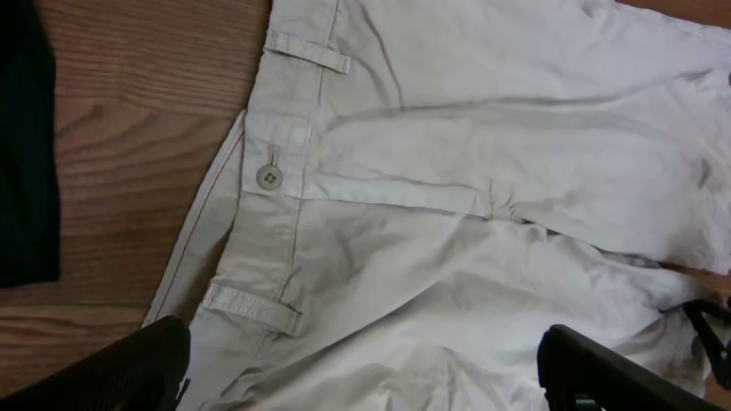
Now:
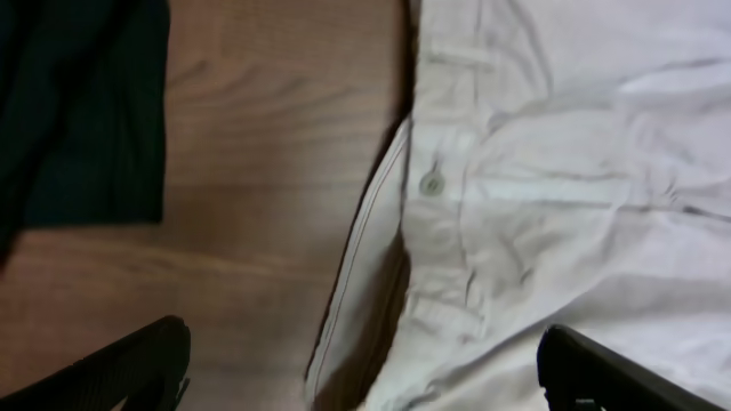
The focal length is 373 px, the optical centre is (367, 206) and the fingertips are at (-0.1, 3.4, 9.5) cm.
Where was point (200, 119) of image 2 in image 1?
[96, 166]
